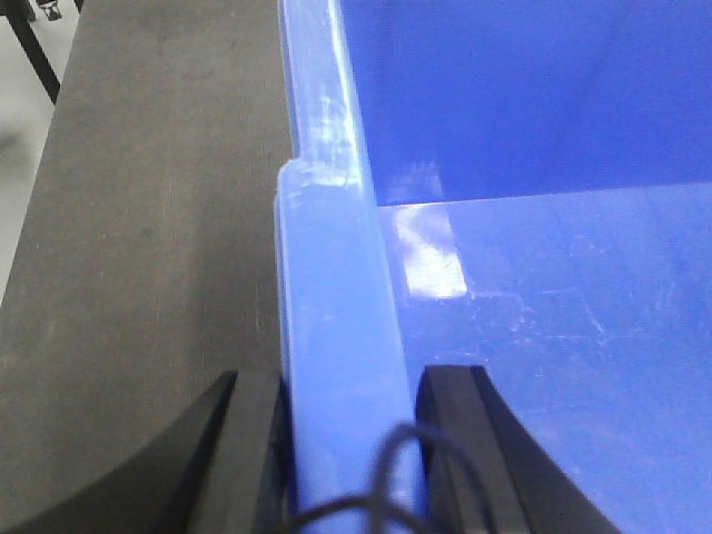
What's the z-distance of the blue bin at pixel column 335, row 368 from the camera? About 10.1 centimeters.
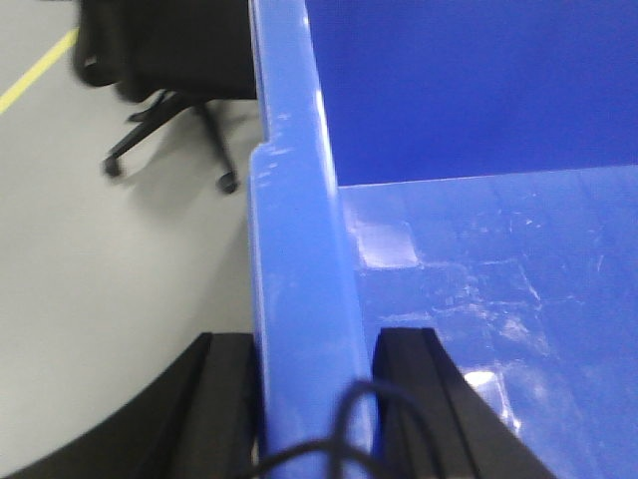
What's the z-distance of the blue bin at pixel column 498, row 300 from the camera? About 27.9 centimeters.
